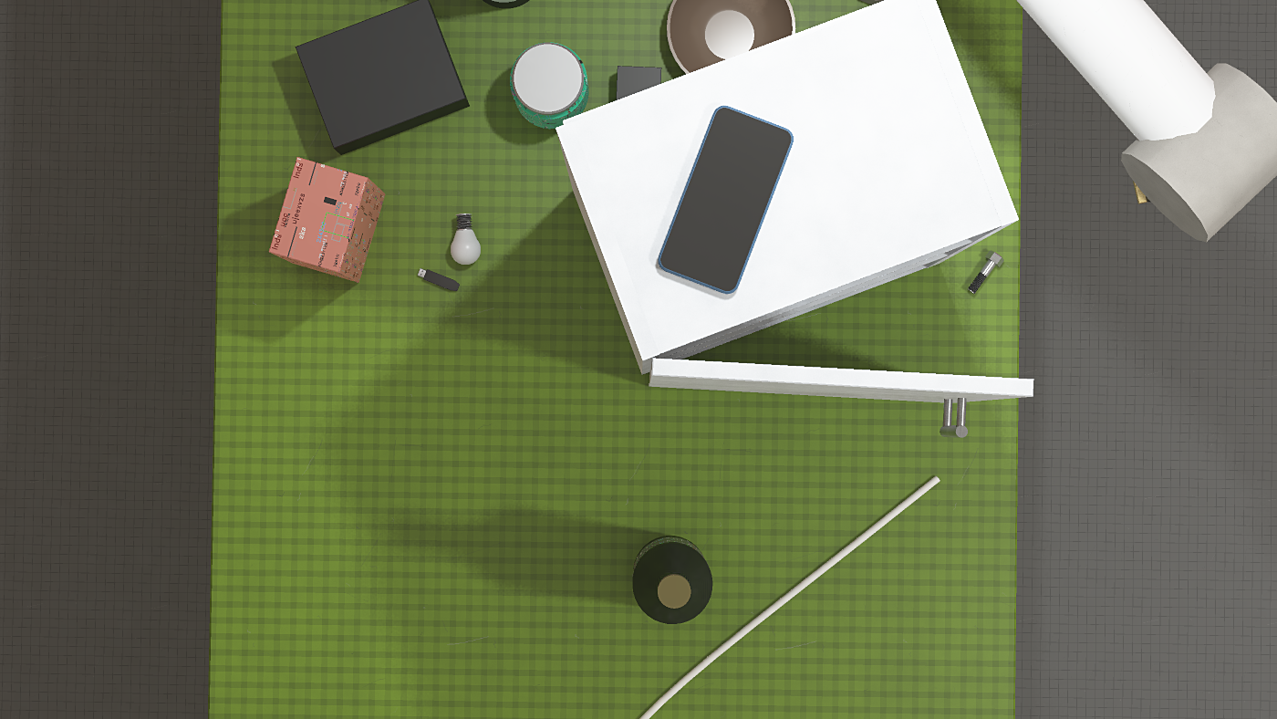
Please tell me the depth of the box at x=382, y=76 as seen from the camera. (Unit: m) Digits only.
2.56
Report the point-to-point distance between the bulb at x=465, y=241 and the bottle at x=671, y=579. (Unit: m) Digits only.
0.47
The bottle at x=671, y=579 — depth, in m? Digits only.
2.31
Give an estimate of the distance between point x=661, y=264 and the box at x=382, y=76. (Unit: m) Digits only.
0.60
What depth does the camera see point x=996, y=261 at, in m? Digits only.
2.60
which one is more distant the bulb at x=465, y=241 or point x=780, y=86
bulb at x=465, y=241
